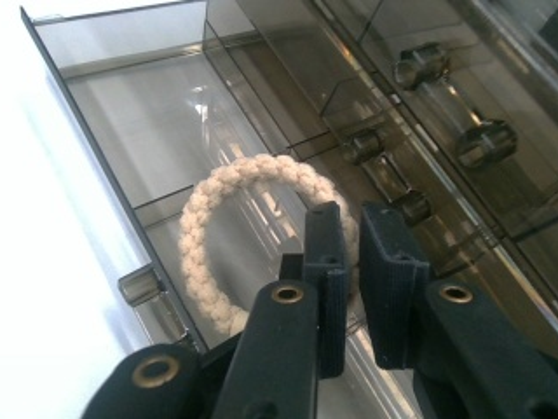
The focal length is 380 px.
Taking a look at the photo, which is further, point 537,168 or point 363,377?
point 363,377

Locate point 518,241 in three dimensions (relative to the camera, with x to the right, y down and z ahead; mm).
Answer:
(61, 8, 91)

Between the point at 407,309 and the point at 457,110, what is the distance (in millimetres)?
51

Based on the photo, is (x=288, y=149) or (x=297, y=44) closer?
(x=297, y=44)

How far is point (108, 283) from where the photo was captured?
13.3 cm

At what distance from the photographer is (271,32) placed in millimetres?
145

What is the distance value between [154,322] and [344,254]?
8.3cm

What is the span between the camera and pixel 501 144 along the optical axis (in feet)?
0.27

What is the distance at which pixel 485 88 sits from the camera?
84 mm

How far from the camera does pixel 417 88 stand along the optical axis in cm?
9.3

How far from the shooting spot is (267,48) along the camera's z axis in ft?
0.56

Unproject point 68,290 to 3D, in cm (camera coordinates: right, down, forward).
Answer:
(-6.8, 2.6, 12.8)

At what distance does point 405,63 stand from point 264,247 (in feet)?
0.28

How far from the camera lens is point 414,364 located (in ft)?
0.23

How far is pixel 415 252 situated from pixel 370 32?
0.07 metres

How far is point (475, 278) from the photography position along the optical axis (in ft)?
0.35

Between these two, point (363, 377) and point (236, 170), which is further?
point (363, 377)

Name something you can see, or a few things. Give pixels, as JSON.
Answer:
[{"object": "white braided rope ring", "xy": [201, 236]}]
